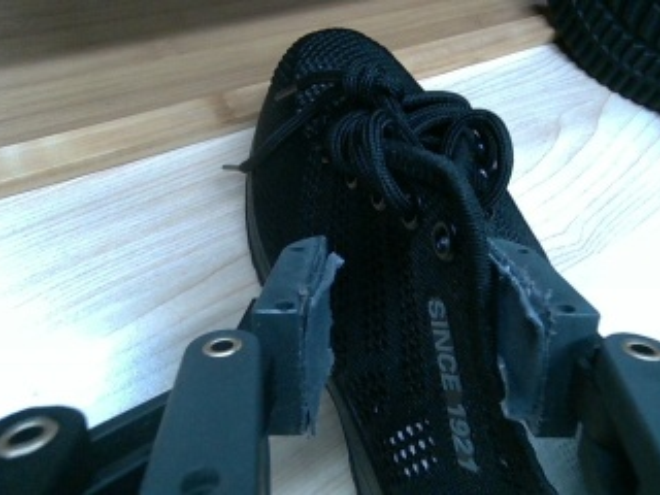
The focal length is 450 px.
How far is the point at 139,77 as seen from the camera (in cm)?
25.1

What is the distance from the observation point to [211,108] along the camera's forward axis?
0.241 metres

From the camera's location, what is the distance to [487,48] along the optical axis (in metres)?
0.300

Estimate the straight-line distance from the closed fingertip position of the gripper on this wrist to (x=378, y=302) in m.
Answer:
0.014

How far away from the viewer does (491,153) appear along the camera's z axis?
0.139m

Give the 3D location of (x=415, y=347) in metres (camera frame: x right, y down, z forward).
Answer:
(0.021, 0.024, 0.108)

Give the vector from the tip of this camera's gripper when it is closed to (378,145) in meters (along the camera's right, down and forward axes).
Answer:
(-0.005, -0.034, 0.004)

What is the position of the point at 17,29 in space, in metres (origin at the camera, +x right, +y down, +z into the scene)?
(-0.172, -0.121, 0.259)

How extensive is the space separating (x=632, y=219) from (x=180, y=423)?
0.270 metres

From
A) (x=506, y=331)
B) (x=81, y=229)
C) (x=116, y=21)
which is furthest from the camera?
(x=116, y=21)

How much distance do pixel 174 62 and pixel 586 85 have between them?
0.269 meters

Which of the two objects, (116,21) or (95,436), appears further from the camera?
(116,21)

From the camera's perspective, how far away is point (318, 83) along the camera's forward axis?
16.3 centimetres

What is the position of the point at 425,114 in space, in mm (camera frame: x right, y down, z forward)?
(30, -41, 136)

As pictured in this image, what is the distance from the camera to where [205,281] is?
0.663 feet

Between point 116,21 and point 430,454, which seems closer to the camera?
point 430,454

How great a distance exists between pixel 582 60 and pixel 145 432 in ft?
1.143

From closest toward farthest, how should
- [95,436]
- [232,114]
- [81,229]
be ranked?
[95,436]
[81,229]
[232,114]

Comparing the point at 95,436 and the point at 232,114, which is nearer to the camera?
the point at 95,436

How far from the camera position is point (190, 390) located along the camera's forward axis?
63 mm

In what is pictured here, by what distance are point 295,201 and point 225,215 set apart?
0.217 feet

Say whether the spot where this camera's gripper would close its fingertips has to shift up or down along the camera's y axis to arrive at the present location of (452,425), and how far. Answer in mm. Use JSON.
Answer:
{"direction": "down", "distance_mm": 31}

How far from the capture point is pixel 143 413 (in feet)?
0.220

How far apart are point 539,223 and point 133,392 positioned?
0.209m

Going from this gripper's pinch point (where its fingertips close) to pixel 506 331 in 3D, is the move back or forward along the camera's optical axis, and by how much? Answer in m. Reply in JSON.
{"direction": "back", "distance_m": 0.026}

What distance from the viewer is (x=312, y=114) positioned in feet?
0.511

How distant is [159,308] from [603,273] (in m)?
0.216
